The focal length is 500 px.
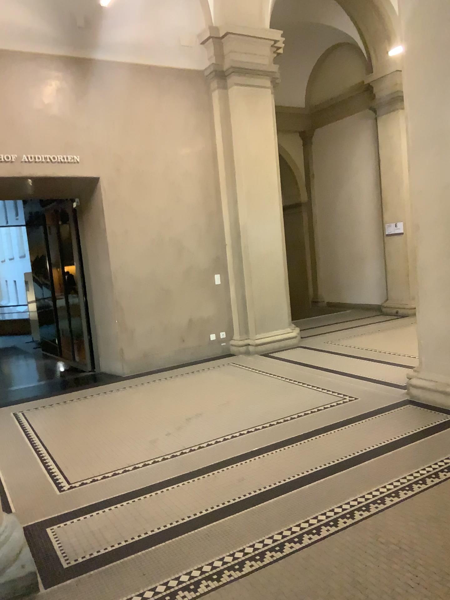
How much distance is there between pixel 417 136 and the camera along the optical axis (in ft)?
14.7

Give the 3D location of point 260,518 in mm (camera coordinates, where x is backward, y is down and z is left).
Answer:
(-2875, 1291, -208)

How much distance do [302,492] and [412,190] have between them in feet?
9.69

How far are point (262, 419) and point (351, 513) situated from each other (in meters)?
1.76

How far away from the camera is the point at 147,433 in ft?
14.6

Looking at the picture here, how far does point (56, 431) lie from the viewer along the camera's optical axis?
4.65 meters

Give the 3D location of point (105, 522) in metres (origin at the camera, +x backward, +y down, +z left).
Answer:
(-2.98, 1.37, 0.71)

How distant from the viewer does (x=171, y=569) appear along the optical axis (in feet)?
8.13

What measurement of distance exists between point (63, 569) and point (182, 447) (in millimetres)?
1606

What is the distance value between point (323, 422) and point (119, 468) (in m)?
1.74

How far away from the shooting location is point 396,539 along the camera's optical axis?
257 cm

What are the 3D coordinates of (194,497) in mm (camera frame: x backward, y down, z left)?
(-3211, 1307, 189)

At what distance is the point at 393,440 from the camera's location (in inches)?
147

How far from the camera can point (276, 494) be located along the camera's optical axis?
313 centimetres

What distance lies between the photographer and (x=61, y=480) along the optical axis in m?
3.60

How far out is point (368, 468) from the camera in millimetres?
3350
